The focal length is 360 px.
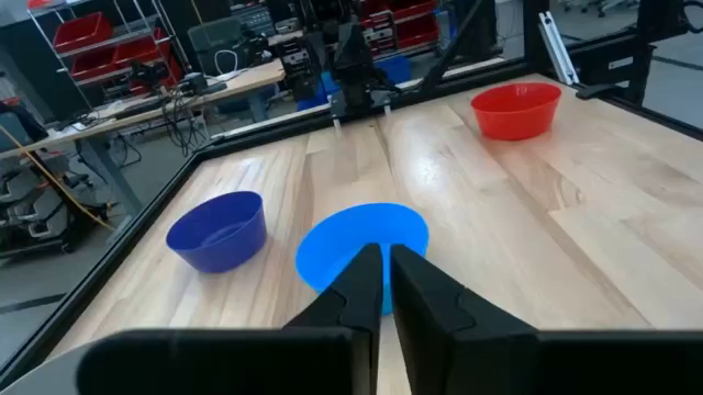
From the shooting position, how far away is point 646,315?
24.8 cm

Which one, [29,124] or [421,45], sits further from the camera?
[421,45]

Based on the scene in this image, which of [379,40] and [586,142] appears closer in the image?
[586,142]

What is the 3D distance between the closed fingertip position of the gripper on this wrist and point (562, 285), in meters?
0.241

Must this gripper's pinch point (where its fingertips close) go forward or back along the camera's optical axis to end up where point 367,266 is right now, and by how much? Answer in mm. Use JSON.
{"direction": "back", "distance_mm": 22}

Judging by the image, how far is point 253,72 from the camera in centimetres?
230.3

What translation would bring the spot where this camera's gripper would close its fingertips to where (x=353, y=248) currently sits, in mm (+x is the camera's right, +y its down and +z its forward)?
(-12, 31, 267)

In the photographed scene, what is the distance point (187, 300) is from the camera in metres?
0.394

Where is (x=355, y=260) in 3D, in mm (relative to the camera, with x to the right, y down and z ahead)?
(0, 16, 94)

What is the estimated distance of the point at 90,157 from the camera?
2602 millimetres

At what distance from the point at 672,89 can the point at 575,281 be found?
2785mm

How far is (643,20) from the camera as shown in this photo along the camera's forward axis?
70.3cm

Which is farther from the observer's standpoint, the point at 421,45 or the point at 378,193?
the point at 421,45

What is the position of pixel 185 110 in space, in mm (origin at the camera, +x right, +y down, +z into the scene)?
(-978, -523, 2040)

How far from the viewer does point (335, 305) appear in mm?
67

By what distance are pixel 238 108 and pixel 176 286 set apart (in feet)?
8.508

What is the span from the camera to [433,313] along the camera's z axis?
6.5 centimetres

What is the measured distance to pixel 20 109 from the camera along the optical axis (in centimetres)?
212.0

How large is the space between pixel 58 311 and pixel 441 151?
53.4 centimetres

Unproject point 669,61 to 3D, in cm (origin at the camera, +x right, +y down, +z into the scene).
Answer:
(230.7, -101.9, 257.9)

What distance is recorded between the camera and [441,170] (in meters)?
0.491

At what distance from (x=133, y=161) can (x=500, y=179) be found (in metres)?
4.124

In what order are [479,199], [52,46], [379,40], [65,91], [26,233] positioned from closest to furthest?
[479,199] → [379,40] → [26,233] → [52,46] → [65,91]

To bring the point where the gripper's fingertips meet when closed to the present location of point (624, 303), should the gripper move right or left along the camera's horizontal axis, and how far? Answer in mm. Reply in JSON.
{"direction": "right", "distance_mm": 189}

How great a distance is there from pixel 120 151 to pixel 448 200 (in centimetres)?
420.2

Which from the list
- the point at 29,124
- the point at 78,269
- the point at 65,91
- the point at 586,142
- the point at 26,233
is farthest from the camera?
the point at 65,91

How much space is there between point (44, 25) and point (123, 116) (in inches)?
123.95
